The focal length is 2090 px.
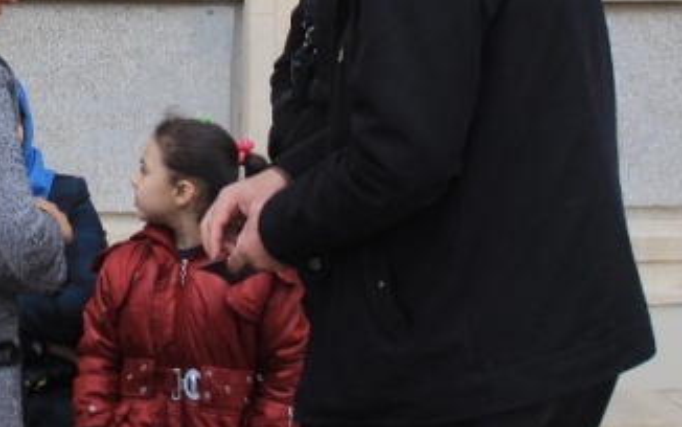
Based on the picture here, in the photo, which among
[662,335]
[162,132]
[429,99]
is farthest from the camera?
[662,335]

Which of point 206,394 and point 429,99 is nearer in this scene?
point 429,99

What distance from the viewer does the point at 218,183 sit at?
4265 mm

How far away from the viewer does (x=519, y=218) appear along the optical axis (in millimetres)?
3303

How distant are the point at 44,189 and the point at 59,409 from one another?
19.3 inches

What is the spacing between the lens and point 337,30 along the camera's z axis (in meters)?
3.53

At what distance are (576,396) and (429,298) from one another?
35 centimetres

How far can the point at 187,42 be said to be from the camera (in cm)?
648

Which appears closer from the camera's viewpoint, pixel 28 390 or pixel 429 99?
pixel 429 99

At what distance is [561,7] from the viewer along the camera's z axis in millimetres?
3315

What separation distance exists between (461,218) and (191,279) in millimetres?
1103

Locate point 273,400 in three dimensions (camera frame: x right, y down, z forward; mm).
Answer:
(-140, 387, 4316)

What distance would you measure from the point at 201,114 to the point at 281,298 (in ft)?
7.42

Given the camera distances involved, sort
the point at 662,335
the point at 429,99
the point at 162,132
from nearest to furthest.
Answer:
the point at 429,99
the point at 162,132
the point at 662,335

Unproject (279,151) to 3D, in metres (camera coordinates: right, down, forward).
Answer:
(-0.14, -0.14, 4.71)

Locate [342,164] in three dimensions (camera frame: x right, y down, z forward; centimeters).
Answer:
(0, -8, 328)

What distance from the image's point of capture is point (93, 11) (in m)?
6.42

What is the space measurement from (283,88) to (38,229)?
1.68m

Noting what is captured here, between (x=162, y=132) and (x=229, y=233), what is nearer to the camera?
(x=229, y=233)

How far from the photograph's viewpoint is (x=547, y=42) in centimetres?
330

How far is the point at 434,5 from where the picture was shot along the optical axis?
3189 millimetres

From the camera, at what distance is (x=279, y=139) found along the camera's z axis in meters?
4.73

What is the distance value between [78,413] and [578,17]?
59.1 inches
